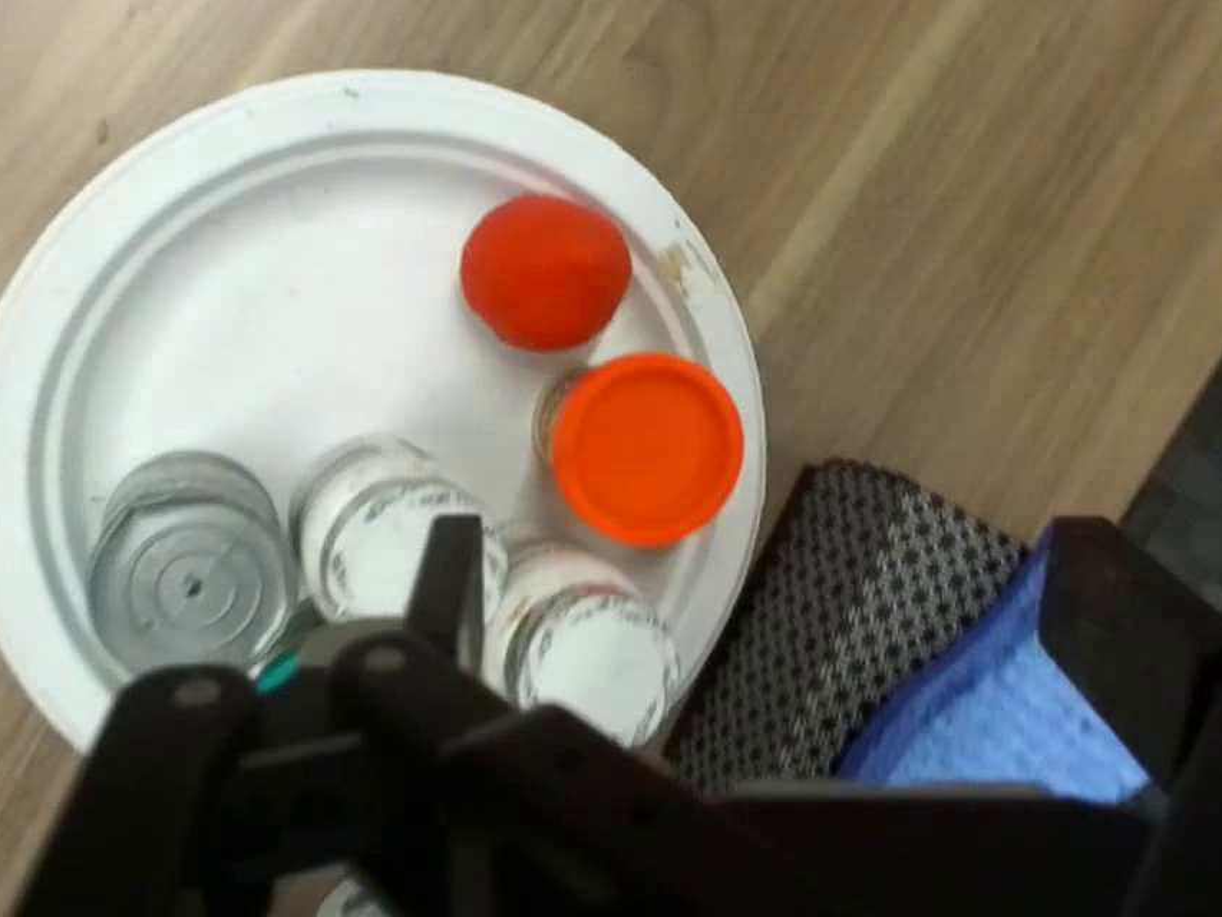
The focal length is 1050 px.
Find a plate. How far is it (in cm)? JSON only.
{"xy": [230, 319], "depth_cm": 28.7}
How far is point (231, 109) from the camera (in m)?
0.263
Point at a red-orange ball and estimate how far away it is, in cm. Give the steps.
Position in the image: (542, 251)
Edges: (471, 236), (615, 309)
Size in the image = sqrt((615 - 471)^2 + (309 - 236)^2) = 161 px
Actual size ≈ 4.3 cm
Depth = focal length * actual size / size in the image = 1050 * 4.3 / 161 = 28.0 cm
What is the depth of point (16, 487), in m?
0.261
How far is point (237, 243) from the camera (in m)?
0.283
